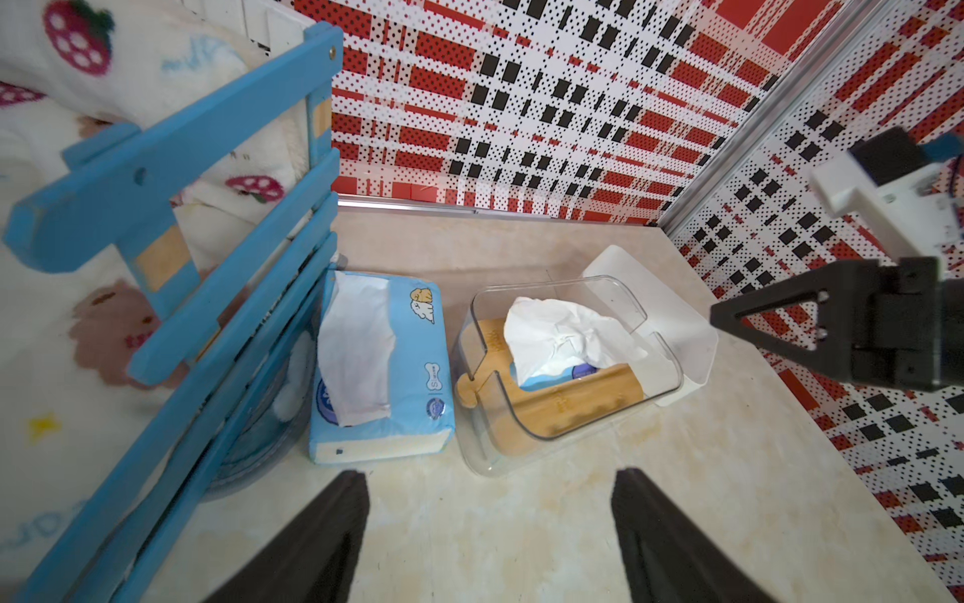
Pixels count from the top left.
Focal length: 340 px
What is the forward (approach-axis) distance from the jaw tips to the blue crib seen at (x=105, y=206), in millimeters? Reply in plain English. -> To be level with the blue crib seen at (x=105, y=206), the gripper must still advance 34 mm.
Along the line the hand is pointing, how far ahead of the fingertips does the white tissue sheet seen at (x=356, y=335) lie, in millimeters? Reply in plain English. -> The approach depth from the fingertips to the white tissue sheet seen at (x=356, y=335) is about 155 mm.
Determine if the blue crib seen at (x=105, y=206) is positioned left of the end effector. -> Yes
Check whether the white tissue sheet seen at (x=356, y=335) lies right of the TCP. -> No
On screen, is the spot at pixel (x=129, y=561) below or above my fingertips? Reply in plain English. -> The spot at pixel (x=129, y=561) appears below the fingertips in the photo.
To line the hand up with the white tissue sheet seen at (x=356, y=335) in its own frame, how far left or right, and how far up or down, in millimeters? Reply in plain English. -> Aligning the claw with the white tissue sheet seen at (x=356, y=335) in the tool frame takes 99 mm left and 52 mm down.
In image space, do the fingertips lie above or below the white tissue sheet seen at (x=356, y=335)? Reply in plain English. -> The fingertips appear below the white tissue sheet seen at (x=356, y=335) in the photo.
